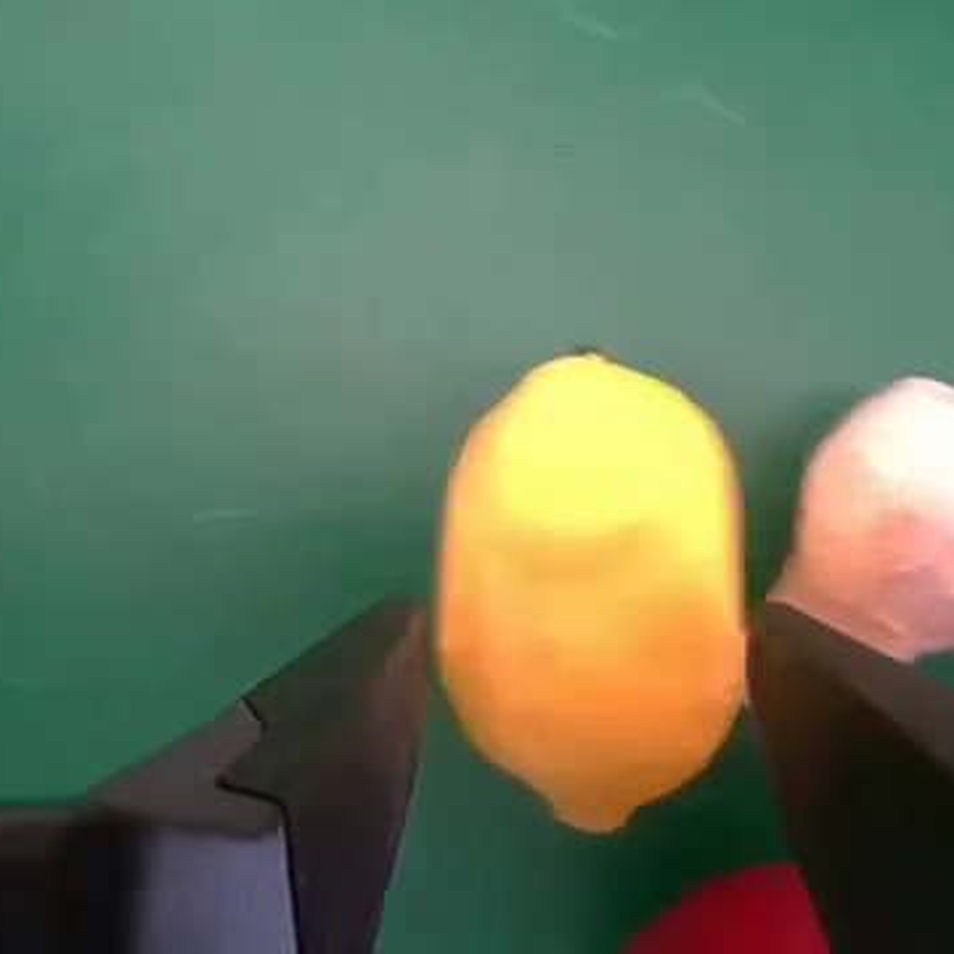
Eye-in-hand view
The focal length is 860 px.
Seen from the camera, does reaching the lemon from its right put the hand between the garlic bulb and the lemon?
yes
If you kept only the pixel columns with index below width / 2, would the garlic bulb still be visible?
no
